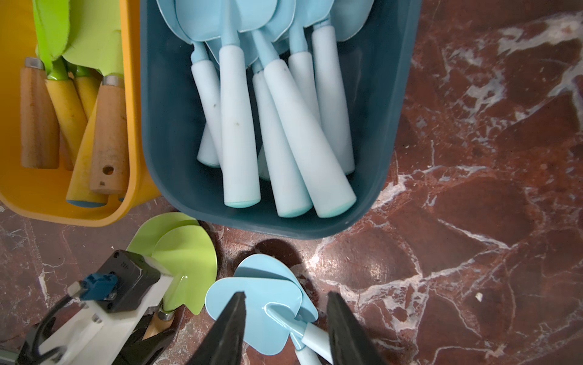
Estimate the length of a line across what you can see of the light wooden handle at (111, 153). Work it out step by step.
True size ≈ 8.2 cm
Edge pixels: (108, 194), (117, 86)
Size in the image = √((117 − 108)² + (194 − 86)²) = 108 px
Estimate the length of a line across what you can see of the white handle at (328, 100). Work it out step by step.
True size ≈ 2.0 cm
Edge pixels: (318, 102), (345, 98)
Size in the image = √((345 − 318)² + (102 − 98)²) = 27 px
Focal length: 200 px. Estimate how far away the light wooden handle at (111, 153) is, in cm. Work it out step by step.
Distance from the camera = focal length × true size / size in the image = 200 × 8.2 / 108 = 15.2 cm
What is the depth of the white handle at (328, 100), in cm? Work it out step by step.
Distance from the camera = focal length × true size / size in the image = 200 × 2.0 / 27 = 14.8 cm
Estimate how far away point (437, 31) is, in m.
0.159
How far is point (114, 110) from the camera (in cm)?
16.4
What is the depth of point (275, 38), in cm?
14.7
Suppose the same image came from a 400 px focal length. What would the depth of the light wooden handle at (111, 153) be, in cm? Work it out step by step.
Distance from the camera = focal length × true size / size in the image = 400 × 8.2 / 108 = 30.4 cm
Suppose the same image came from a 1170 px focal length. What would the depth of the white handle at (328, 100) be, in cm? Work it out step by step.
Distance from the camera = focal length × true size / size in the image = 1170 × 2.0 / 27 = 86.7 cm
